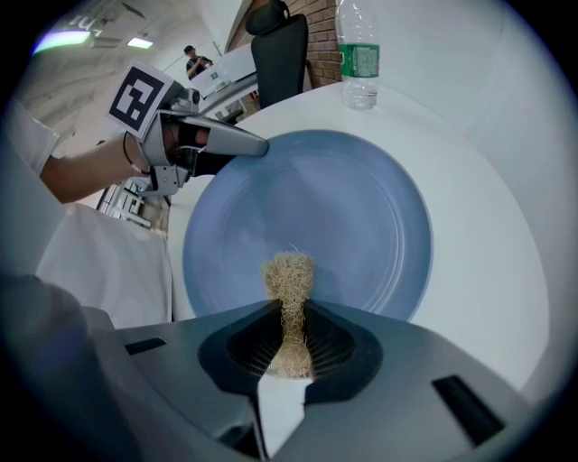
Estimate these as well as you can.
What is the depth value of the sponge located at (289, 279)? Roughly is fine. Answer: Its depth is about 10 centimetres.
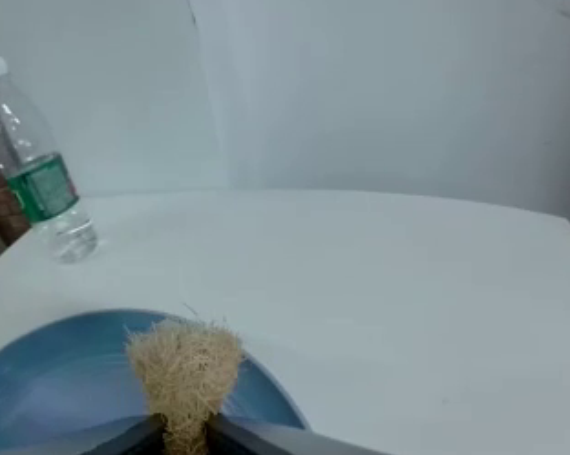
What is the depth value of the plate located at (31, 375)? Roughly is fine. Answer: Its depth is about 12 centimetres.
